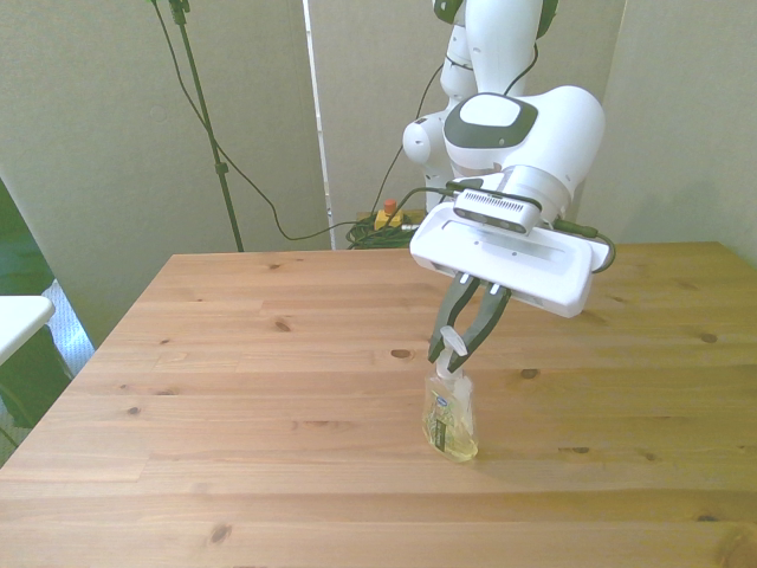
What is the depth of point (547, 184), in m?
0.482
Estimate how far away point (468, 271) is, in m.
0.498
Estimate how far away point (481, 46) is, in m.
0.645
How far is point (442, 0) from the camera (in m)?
0.637
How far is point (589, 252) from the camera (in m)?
0.448
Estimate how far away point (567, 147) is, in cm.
49.3
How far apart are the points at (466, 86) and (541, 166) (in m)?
0.258
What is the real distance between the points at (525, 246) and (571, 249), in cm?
4.6
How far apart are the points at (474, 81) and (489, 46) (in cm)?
4.8
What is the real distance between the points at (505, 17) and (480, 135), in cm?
23.1
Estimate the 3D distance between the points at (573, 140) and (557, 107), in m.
0.046
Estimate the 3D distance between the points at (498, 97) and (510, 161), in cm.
7.5
